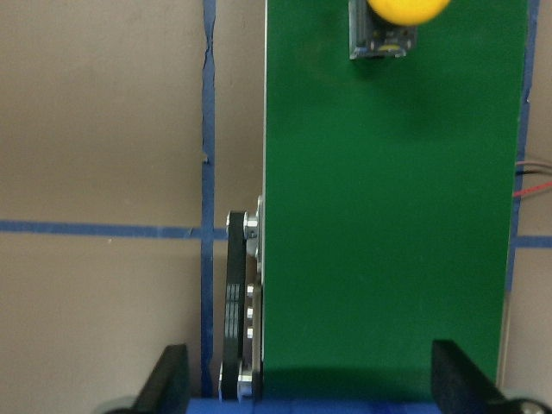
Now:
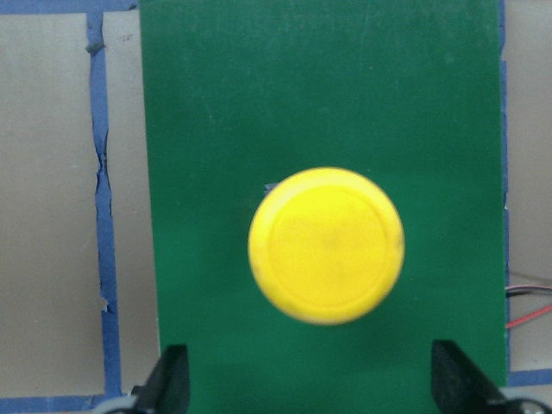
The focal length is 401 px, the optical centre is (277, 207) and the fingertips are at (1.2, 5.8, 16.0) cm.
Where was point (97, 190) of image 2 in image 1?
[204, 66]
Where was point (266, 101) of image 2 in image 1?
out of view
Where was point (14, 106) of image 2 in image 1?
out of view
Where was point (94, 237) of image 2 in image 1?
[199, 104]
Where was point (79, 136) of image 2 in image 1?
[193, 21]
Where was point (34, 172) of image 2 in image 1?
[156, 48]
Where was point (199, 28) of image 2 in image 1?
out of view
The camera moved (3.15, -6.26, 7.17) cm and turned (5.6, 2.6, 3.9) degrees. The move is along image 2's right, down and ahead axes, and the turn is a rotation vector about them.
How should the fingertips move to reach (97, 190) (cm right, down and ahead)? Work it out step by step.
Match in image 1: (204, 66)
Lens distortion: small
Corrected for the turn = (204, 66) rotated by (-5.6, -2.6, -3.9) degrees = (179, 113)
Disparity in x = 179 − 97 = 82 px
Pixels from centre = 179 − 277 = -98 px
Depth = (focal length × move right − pixels from centre × move ahead) ÷ disparity = (401 × 3.15 − (-98) × 7.17) ÷ 82 = (1263.15 − (-702.66)) ÷ 82 = 1965.81 ÷ 82 = 24.0 cm
Right of the camera = (x − centre x) × depth ÷ focal length = (97 − 277) × 24.0 ÷ 401 = -10.8 cm
Down from the camera = (y − centre y) × depth ÷ focal length = (190 − 207) × 24.0 ÷ 401 = -1.0 cm
From the fingertips = (right, down, depth) − fingertips = (-10.8, -1.0, 24.0) − (1.2, 5.8, 16.0) = (-12.0, -6.8, 8.0) cm
If I closed now, would that point be between the fingertips? no
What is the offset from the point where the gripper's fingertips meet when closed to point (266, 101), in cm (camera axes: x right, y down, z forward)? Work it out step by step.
Match in image 1: out of view, so can't triangulate
Estimated depth ≈ 17.0 cm
Right of the camera = (x − centre x) × depth ÷ focal length = (266 − 277) × 17.0 ÷ 401 = -0.5 cm
Down from the camera = (y − centre y) × depth ÷ focal length = (101 − 207) × 17.0 ÷ 401 = -4.5 cm
From the fingertips = (right, down, depth) − fingertips = (-0.5, -4.5, 17.0) − (1.2, 5.8, 16.0) = (-1.7, -10.3, 1.0) cm
If I closed now, would that point be between the fingertips? no
